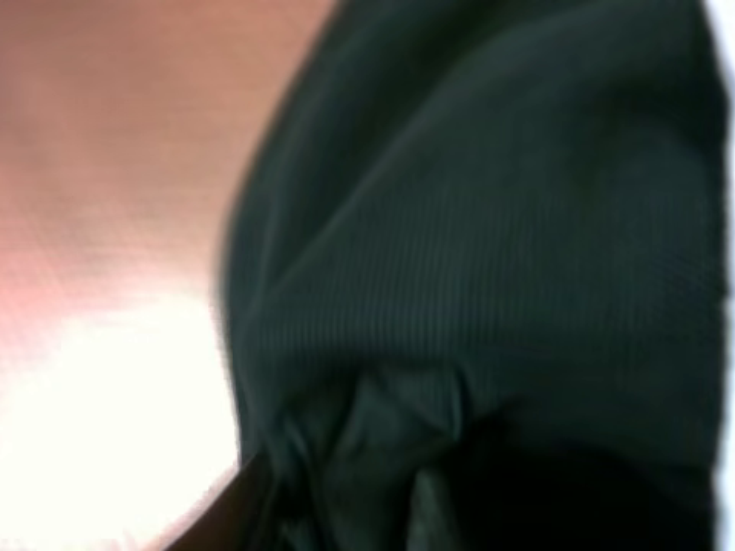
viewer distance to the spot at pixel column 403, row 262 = 112 millimetres
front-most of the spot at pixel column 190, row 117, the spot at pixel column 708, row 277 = the spot at pixel column 708, row 277
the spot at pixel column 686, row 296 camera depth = 103 millimetres
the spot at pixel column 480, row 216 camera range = 114 millimetres
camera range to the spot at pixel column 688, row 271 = 104 millimetres
